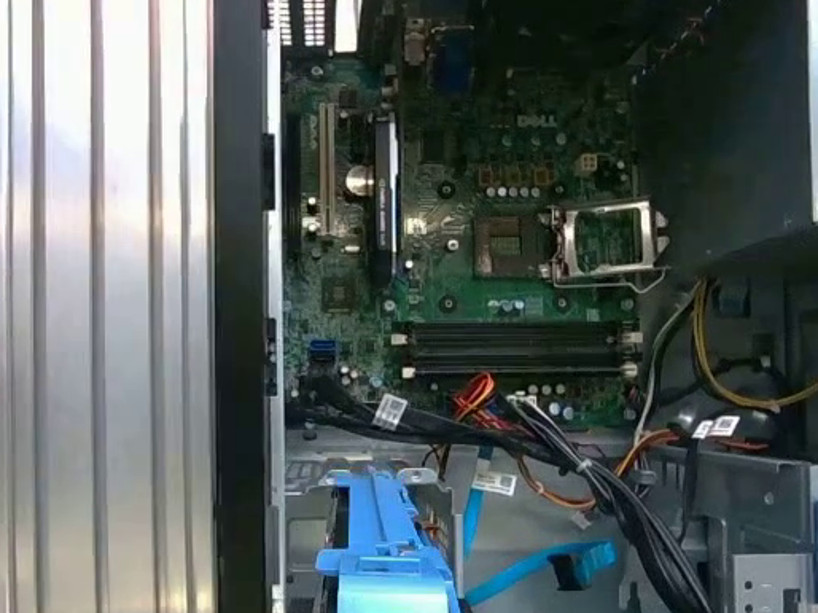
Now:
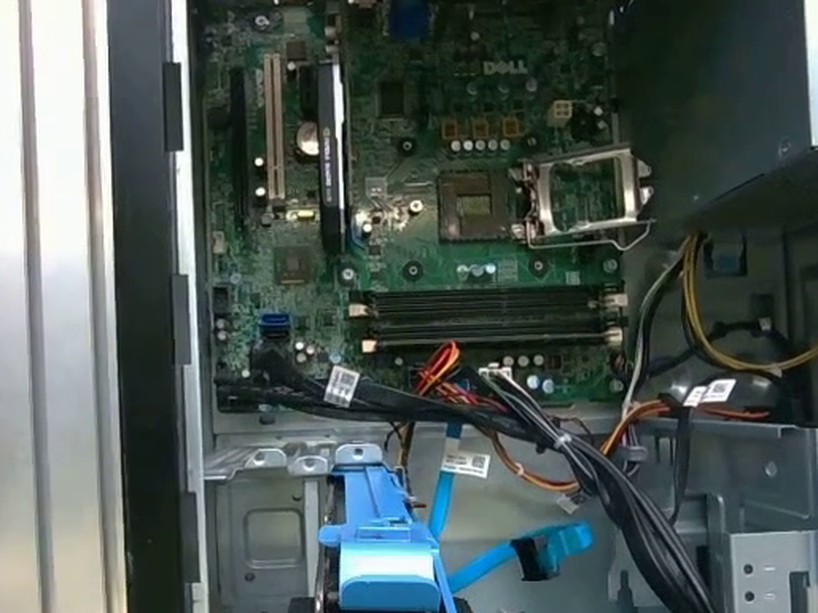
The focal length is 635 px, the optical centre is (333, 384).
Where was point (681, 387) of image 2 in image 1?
[688, 417]
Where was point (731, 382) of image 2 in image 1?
[735, 419]
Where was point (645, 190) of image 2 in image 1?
[661, 239]
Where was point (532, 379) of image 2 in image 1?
[553, 406]
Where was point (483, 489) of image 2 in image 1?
[508, 505]
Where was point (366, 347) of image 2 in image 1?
[406, 374]
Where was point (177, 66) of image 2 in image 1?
[271, 136]
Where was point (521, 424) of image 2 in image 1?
[546, 449]
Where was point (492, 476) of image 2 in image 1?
[517, 494]
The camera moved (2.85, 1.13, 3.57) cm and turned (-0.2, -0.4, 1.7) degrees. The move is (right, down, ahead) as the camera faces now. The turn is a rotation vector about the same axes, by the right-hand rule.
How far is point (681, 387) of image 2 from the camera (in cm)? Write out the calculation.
In image 1: (688, 417)
Lens distortion: small
Corrected for the turn = (688, 417) rotated by (0.2, 0.4, -1.7) degrees = (695, 404)
Parallax in y = 404 - 387 = 17 px
Pixels from centre = 404 - 384 = 20 px
Depth = (focal length · move down - pixels from centre · move ahead) / parallax = (635 · 1.13 - 20 · 3.57) / 17 = (717.55 - 71.4) / 17 = 646.15 / 17 = 38.0 cm
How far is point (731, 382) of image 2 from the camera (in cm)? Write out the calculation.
In image 1: (735, 419)
Lens distortion: small
Corrected for the turn = (735, 419) rotated by (0.2, 0.4, -1.7) degrees = (742, 405)
Parallax in y = 405 - 382 = 23 px
Pixels from centre = 405 - 384 = 21 px
Depth = (focal length · move down - pixels from centre · move ahead) / parallax = (635 · 1.13 - 21 · 3.57) / 23 = (717.55 - 74.97) / 23 = 642.58 / 23 = 27.9 cm
